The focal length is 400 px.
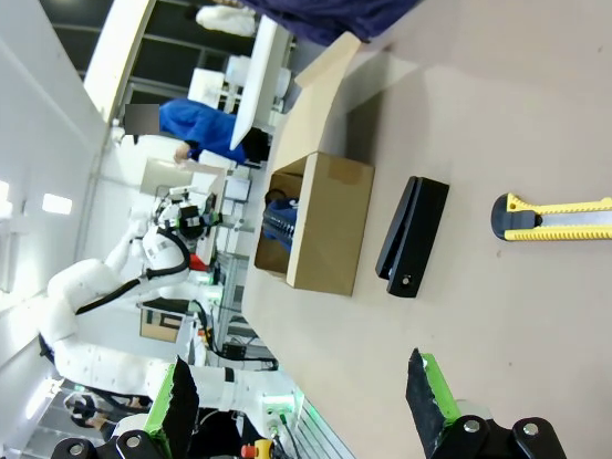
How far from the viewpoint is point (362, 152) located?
23.51 inches

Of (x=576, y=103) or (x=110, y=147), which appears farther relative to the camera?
(x=110, y=147)

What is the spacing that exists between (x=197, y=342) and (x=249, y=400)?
6.076 ft

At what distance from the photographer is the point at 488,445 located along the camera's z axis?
0.100 m

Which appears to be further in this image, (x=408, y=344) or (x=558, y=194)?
(x=408, y=344)

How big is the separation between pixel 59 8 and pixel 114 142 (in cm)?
253.2

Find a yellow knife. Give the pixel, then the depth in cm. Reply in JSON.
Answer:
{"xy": [570, 219], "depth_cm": 23.6}

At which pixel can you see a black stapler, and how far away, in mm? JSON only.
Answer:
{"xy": [414, 237], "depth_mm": 391}

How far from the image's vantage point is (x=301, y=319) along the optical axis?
0.707 metres

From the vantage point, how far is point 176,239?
1061 mm

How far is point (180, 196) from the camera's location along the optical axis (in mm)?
1079

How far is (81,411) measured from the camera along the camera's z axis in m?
2.094

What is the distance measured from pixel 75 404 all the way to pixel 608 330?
2.707 m

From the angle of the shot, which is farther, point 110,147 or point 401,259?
point 110,147

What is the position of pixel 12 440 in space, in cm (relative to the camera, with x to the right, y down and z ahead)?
(-291.9, 207.9, 283.3)

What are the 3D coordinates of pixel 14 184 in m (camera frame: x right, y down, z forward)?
(-2.495, -0.421, 2.818)

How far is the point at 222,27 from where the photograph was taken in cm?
527.6

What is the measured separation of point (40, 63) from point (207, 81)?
2360 mm

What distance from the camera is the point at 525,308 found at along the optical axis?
0.266 metres
